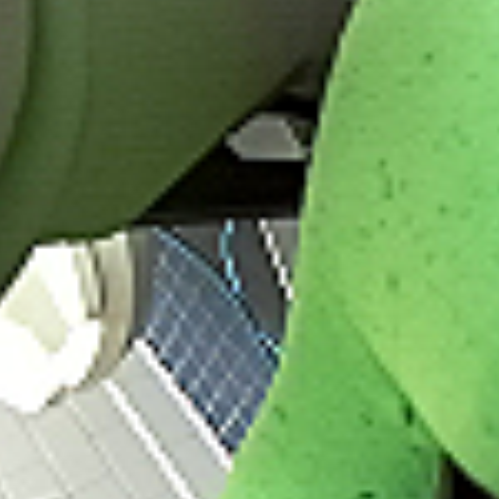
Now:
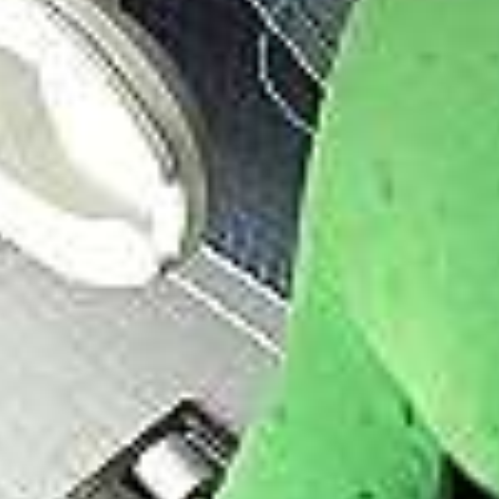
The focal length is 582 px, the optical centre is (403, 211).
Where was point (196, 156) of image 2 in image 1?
[128, 299]
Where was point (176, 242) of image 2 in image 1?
[78, 377]
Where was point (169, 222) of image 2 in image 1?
[77, 356]
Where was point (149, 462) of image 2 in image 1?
out of view
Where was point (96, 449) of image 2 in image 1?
out of view
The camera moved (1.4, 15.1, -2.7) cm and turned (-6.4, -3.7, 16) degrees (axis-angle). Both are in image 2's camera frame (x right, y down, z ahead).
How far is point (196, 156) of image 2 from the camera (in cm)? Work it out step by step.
Same point in image 1: (128, 299)
Lens distortion: small
Corrected for the turn = (128, 299) rotated by (6.4, 3.7, -16) degrees = (201, 297)
Shift in y = 297 − 156 = 141 px
Pixels from centre = 297 − 211 = 86 px
Depth = (focal length × move down − pixels from centre × move ahead) / shift = (582 × 15.1 − 86 × (-2.7)) / 141 = (8788.2 − (-232.2)) / 141 = 9020.4 / 141 = 64.0 cm
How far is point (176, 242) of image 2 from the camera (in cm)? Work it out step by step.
Same point in image 1: (78, 377)
Lens distortion: small
Corrected for the turn = (78, 377) rotated by (6.4, 3.7, -16) degrees = (180, 378)
Shift in y = 378 − 242 = 136 px
Pixels from centre = 378 − 211 = 167 px
Depth = (focal length × move down − pixels from centre × move ahead) / shift = (582 × 15.1 − 167 × (-2.7)) / 136 = (8788.2 − (-450.9)) / 136 = 9239.1 / 136 = 67.9 cm
